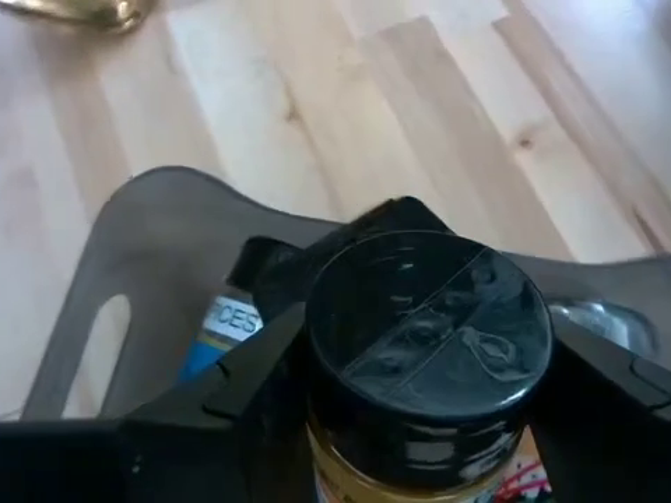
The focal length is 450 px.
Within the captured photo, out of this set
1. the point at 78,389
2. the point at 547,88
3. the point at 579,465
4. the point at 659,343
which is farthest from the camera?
the point at 547,88

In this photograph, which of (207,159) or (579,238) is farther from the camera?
(207,159)

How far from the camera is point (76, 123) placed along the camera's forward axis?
249 millimetres

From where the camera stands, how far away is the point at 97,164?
24.1 centimetres

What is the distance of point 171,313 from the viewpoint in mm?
215

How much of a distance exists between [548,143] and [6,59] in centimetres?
29.4

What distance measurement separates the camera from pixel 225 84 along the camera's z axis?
248 mm

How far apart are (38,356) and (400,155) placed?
19.1 centimetres

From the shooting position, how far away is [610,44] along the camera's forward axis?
0.235 metres

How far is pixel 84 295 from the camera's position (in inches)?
8.78

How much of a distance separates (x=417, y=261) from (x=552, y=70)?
20.0cm

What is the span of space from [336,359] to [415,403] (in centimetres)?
1.5

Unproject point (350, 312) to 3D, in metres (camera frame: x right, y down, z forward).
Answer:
(0.003, 0.011, 0.084)

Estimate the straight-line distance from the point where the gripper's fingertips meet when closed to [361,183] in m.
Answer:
0.128

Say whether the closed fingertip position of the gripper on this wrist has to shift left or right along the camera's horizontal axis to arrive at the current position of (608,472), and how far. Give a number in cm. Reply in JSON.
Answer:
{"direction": "right", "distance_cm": 2.0}

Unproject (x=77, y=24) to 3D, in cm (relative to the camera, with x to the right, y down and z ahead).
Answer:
(-13.2, -11.7, 24.6)

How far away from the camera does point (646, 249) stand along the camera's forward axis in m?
0.203

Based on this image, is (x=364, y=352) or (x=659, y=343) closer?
(x=364, y=352)

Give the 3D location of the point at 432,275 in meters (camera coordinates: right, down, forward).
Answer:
(0.019, 0.005, 0.089)

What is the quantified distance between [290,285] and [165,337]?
0.071m

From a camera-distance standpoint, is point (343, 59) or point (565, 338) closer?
point (565, 338)

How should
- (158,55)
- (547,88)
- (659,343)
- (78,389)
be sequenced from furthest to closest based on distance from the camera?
(158,55) > (547,88) > (78,389) > (659,343)

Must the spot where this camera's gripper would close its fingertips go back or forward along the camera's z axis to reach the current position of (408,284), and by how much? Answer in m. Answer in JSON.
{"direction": "back", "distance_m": 0.020}

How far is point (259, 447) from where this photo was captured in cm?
7.0

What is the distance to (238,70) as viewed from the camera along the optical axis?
0.820 ft

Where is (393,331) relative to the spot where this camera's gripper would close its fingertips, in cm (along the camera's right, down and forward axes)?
(-1.0, -0.4, -2.7)
